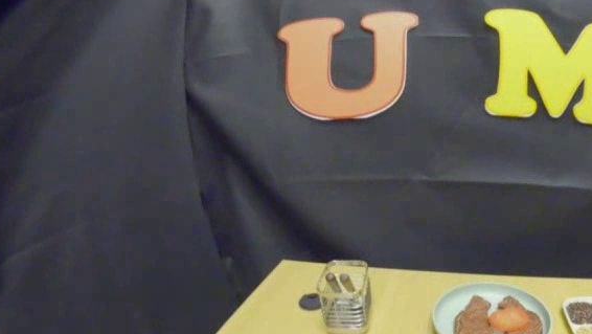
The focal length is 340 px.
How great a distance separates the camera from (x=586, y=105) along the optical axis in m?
0.524

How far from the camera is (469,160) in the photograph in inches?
25.69

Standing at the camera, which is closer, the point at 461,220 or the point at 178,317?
the point at 461,220

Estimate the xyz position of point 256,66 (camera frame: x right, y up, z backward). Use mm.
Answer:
(-116, 285, -799)

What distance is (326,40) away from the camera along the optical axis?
0.740m

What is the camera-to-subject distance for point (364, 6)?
702 mm

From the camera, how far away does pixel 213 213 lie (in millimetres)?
904

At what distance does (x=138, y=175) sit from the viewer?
75.4cm

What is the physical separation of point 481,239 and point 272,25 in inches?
31.01

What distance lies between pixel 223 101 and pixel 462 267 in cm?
75.3

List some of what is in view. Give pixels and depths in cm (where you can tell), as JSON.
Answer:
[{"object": "tomato slice", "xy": [517, 318], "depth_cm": 37.9}, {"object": "clear glass holder", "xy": [345, 297]}]

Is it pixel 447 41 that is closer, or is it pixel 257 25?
pixel 447 41

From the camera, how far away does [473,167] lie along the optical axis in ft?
2.130

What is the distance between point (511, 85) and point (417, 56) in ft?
0.703

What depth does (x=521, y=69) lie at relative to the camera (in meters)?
0.583

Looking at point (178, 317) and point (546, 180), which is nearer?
point (546, 180)

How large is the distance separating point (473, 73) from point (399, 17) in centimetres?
22.8

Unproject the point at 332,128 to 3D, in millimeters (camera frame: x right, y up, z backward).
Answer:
(77, 100, -763)
